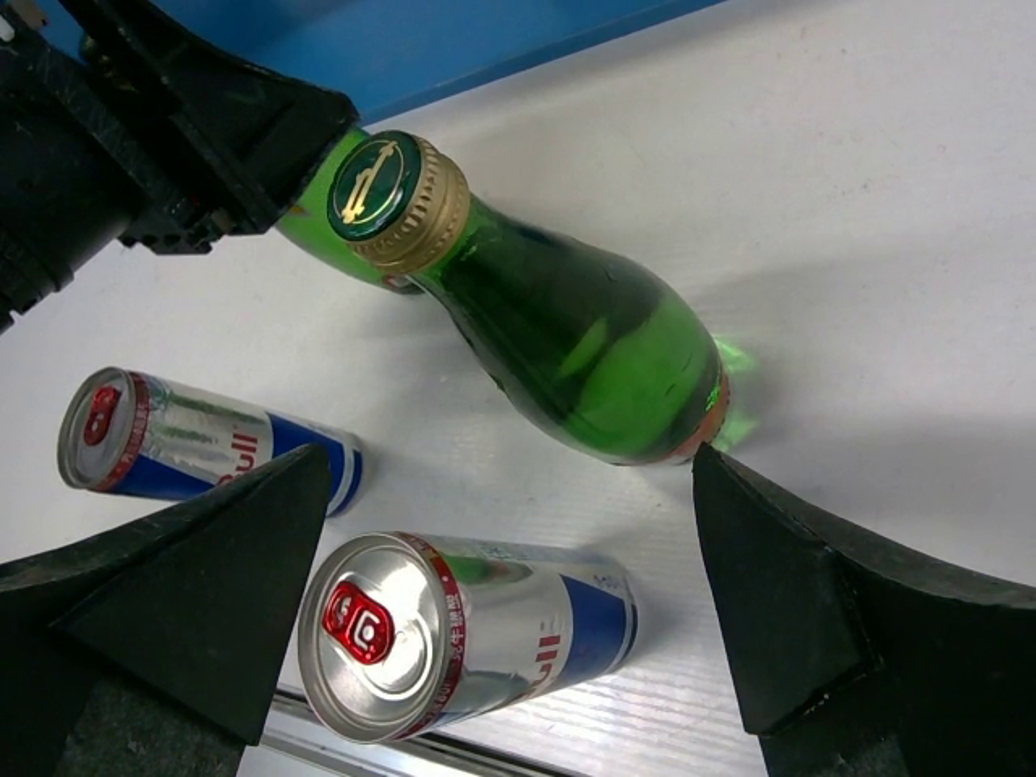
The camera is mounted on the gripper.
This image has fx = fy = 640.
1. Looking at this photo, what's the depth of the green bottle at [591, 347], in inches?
Around 6.8 inches.
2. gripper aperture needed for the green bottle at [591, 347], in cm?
About 4.1 centimeters across.
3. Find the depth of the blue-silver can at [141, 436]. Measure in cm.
Its depth is about 25.3 centimeters.
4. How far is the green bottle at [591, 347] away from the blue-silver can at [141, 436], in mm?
The distance is about 193 millimeters.
